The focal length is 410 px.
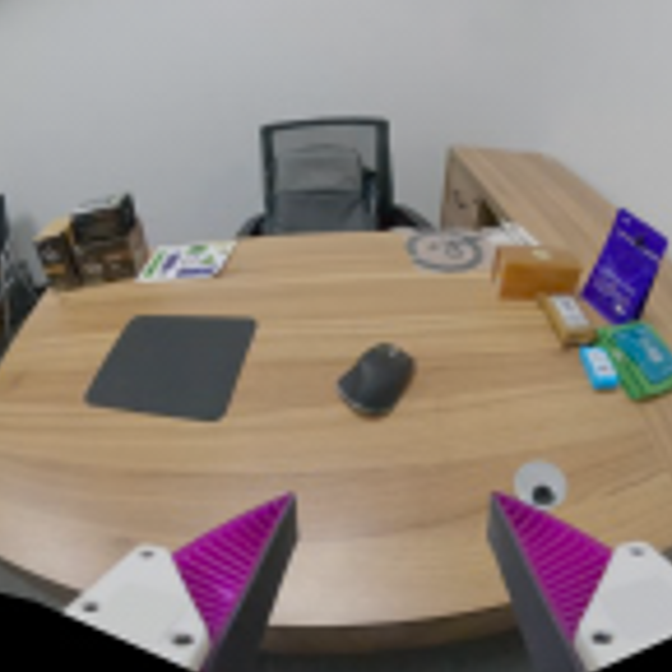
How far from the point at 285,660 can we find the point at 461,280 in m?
1.126

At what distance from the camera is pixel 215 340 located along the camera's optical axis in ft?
2.059

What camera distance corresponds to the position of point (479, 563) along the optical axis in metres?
0.349

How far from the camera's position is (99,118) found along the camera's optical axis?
155.8 centimetres

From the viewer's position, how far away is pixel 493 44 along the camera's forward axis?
1.408 metres

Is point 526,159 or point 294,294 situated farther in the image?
point 526,159

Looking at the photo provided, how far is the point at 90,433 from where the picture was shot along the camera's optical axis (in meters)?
0.494

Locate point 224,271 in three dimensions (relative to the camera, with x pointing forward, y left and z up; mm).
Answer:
(784, 224, 129)

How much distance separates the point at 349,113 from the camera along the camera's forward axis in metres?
1.672

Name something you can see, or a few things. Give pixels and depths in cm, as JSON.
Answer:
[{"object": "desk", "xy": [201, 484], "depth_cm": 44.1}, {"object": "mouse", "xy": [377, 382], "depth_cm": 49.7}]

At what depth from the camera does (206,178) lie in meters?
1.847

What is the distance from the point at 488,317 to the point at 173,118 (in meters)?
1.774

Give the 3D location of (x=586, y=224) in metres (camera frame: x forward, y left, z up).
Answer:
(0.926, -0.670, 0.315)

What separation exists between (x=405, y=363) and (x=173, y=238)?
6.208 ft

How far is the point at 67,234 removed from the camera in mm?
703

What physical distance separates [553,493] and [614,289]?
0.425m

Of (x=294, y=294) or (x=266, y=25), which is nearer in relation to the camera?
(x=294, y=294)

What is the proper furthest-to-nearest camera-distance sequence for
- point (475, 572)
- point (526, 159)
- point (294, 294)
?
point (526, 159) > point (294, 294) > point (475, 572)
